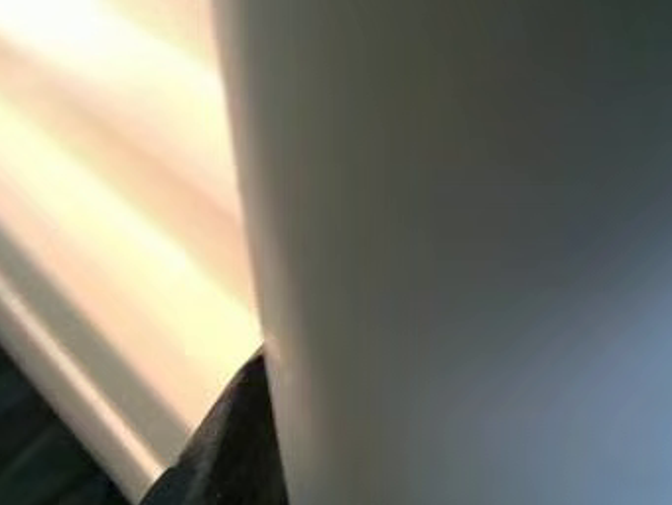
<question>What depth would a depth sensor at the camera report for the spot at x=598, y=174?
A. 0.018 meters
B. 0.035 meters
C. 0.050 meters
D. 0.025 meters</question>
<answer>C</answer>
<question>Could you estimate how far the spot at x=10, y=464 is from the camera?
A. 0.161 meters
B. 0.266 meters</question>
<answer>A</answer>
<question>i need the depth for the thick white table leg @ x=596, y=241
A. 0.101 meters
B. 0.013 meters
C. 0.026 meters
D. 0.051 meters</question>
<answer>D</answer>
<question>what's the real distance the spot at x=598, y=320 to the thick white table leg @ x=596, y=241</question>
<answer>0.006 meters.</answer>
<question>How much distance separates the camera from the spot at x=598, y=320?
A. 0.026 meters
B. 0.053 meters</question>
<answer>B</answer>
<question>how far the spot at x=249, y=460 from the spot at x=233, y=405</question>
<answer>0.007 meters.</answer>
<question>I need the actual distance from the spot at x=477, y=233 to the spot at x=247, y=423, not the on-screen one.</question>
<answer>0.028 meters.</answer>
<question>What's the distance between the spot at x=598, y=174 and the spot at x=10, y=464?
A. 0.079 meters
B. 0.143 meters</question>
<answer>B</answer>
